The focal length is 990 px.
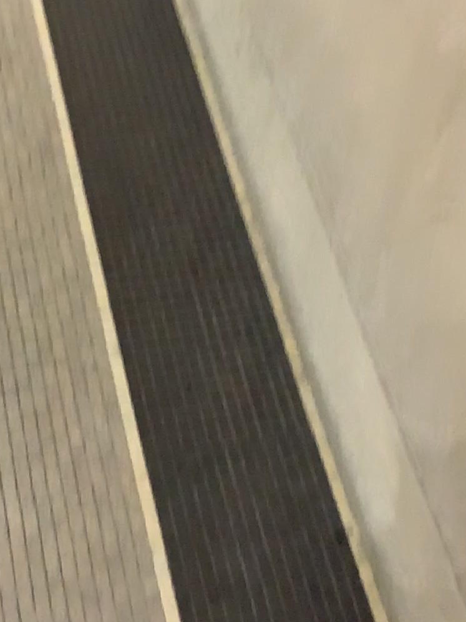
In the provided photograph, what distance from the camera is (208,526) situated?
55.0 inches

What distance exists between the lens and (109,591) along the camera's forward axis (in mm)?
1321

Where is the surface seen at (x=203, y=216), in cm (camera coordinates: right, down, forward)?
(-5, -16, 167)

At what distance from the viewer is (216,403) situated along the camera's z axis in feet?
4.92

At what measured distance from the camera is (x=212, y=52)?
1.78m

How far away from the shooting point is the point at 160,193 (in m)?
1.68

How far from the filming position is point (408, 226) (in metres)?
1.18

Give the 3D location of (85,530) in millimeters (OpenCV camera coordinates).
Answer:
(-200, 297, 1353)

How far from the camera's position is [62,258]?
1.56 metres

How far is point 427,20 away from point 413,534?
62cm

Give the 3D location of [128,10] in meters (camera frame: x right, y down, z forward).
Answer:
(-0.20, -0.58, 1.89)

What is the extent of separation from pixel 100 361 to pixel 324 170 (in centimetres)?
44

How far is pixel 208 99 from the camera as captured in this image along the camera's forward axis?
1813 mm

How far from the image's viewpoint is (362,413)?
136cm
